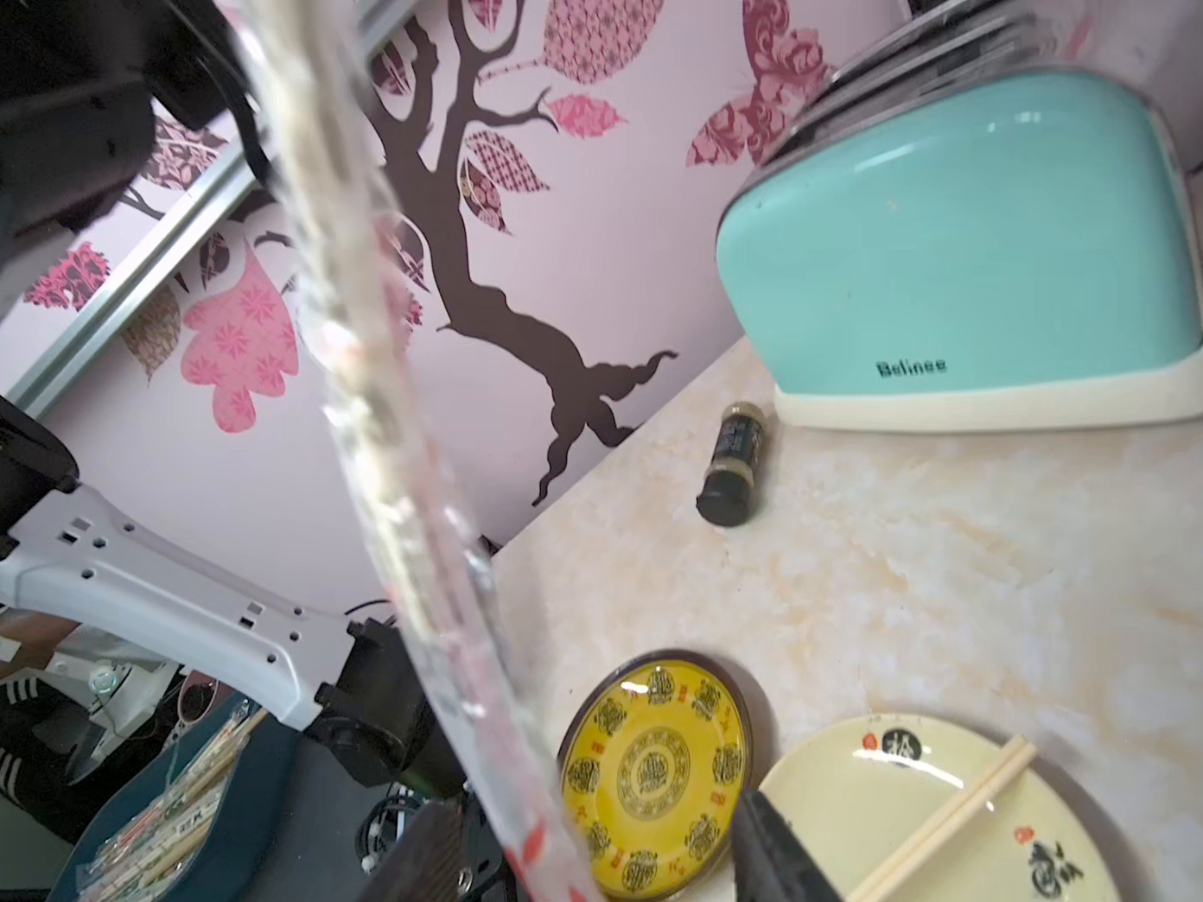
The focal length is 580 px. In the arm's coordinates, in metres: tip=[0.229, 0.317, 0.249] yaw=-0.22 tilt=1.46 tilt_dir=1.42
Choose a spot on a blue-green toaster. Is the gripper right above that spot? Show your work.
Blue-green toaster: at (967, 241)
Where the gripper would land: below the image
Offset right in the image ≈ 0.177 m
Offset up in the image ≈ 0.270 m
Image right, in the arm's axes = (cos(yaw), sin(yaw)) = (cos(-0.22), sin(-0.22)) = (0.976, -0.218)
Image up, in the arm's axes = (-sin(yaw), cos(yaw)) = (0.218, 0.976)
Move = offset right × image right + offset up × image up = 0.177 × (0.976, -0.218) + 0.270 × (0.218, 0.976) = (0.232, 0.225) m
Target = tip + move = (0.229, 0.317) + (0.232, 0.225) = (0.461, 0.542) m
Length of the move = √(0.232² + 0.225²) = 0.323 m
Lined up (within 0.02 m)? 0.323 ≥ 0.02, so no
